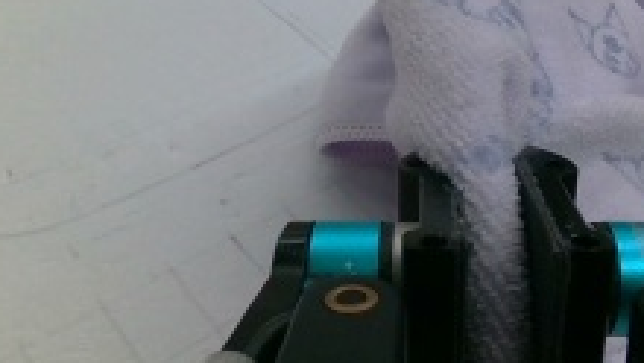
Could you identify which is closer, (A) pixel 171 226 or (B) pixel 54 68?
(A) pixel 171 226

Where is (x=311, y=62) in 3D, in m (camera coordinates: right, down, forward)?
(-0.003, -0.048, 0.260)

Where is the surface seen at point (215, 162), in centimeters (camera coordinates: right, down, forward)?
(-3.4, -0.6, 21.8)

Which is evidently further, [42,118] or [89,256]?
[42,118]

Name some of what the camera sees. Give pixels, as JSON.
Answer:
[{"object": "towel", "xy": [616, 95]}]

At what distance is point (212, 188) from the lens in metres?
0.209

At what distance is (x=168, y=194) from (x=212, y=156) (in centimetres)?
2.1

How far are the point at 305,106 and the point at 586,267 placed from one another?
17.7cm

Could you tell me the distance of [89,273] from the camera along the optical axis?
185 mm

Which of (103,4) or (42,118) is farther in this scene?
(103,4)

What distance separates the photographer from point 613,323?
0.247 feet

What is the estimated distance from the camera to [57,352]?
168mm

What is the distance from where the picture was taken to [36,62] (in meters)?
0.250

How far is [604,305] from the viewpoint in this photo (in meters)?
0.072

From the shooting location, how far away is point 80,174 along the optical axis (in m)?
0.211

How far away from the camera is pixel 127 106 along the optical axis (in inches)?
9.26
